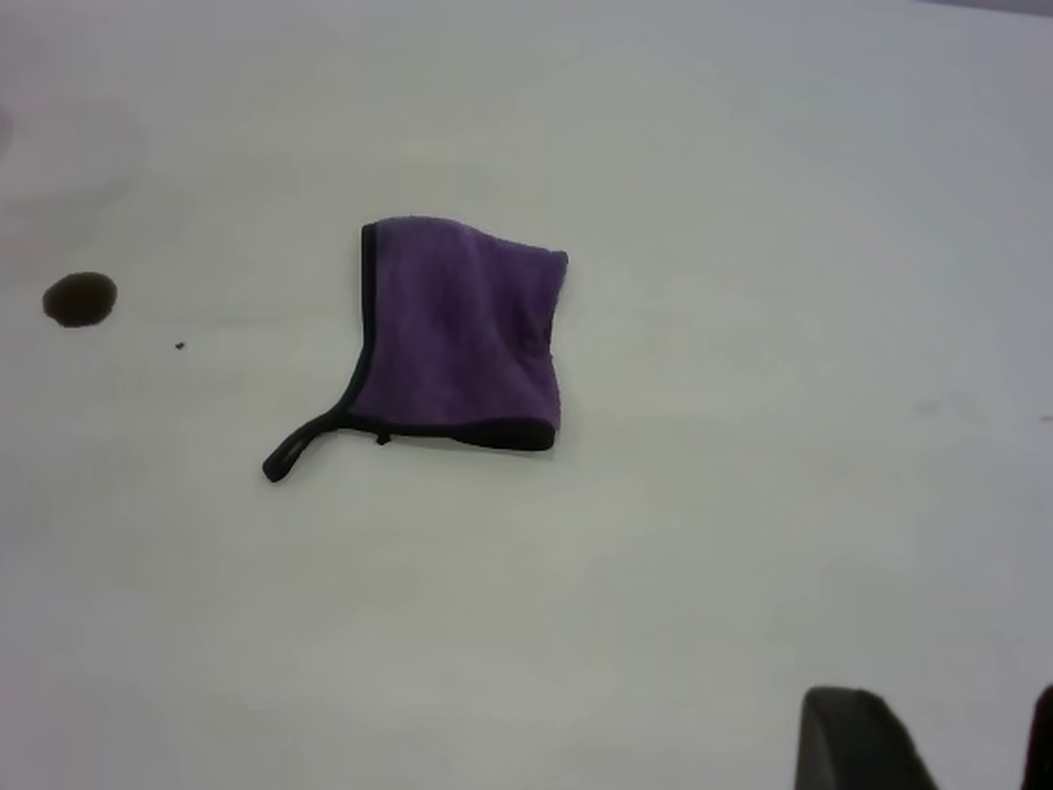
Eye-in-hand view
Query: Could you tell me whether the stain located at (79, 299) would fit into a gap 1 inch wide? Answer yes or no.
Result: No
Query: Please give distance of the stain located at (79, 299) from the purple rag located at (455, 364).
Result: It's about 199 millimetres.
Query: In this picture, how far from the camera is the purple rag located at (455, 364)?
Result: About 561 millimetres from the camera.
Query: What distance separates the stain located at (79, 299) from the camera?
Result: I'd estimate 586 millimetres.
